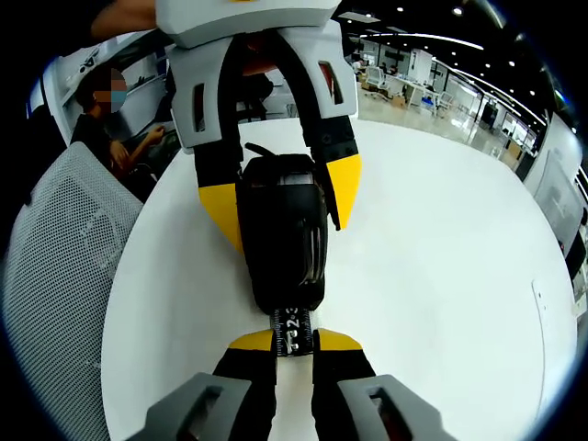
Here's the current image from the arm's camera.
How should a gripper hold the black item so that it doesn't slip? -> Firmly, by its two opposite sides.
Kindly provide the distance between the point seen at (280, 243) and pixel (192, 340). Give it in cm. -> 11.2 cm
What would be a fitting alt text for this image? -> Yellow-tipped grippers handle a black object over a white table in an office.
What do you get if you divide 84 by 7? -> Dividing 84 by 7 gives 12.
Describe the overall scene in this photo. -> A gripper with yellow-tipped fingers holds a black object above a white table, and a second pair of yellow-tipped fingers is at the bottom of the view. Behind the table is a bright open office with desks, chairs and ceiling lights. A person wearing a face mask sits on the left, near a grey mesh chair back.
